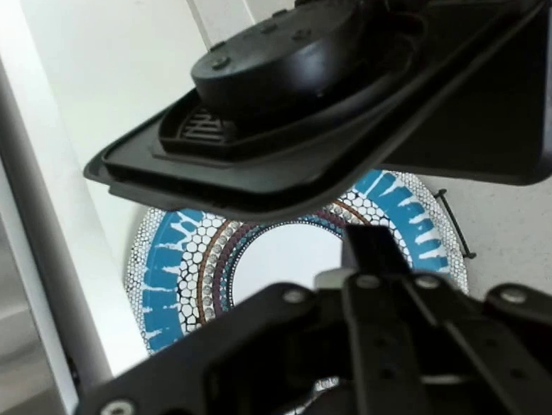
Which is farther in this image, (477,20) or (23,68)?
(23,68)

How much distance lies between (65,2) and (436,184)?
574 mm

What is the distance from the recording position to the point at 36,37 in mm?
699

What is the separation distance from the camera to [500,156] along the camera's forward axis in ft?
0.84

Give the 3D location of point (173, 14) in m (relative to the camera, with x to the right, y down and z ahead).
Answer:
(-0.165, -0.310, 0.836)

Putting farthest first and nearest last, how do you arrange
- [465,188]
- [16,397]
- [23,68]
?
[465,188], [23,68], [16,397]

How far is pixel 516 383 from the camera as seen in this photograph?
0.09 m

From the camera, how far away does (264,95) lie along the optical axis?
204 mm

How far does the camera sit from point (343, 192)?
6.16 inches

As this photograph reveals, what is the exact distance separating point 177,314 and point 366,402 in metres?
0.58

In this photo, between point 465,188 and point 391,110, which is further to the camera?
point 465,188

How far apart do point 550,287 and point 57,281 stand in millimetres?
558

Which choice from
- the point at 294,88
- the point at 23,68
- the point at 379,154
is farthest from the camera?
the point at 23,68

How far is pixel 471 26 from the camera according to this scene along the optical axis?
0.22 metres

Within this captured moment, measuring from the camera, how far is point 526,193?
0.60 meters

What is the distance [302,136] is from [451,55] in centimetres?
7.1

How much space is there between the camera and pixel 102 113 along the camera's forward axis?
2.379ft

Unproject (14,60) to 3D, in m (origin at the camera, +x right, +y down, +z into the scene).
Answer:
(-0.134, -0.075, 0.265)

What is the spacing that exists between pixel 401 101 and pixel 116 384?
133mm

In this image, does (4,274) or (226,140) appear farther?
(4,274)

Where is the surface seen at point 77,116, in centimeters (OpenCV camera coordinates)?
(-27.0, -12.4, 70.3)

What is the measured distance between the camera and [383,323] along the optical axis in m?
0.10

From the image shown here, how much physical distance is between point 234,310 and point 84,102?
674 millimetres
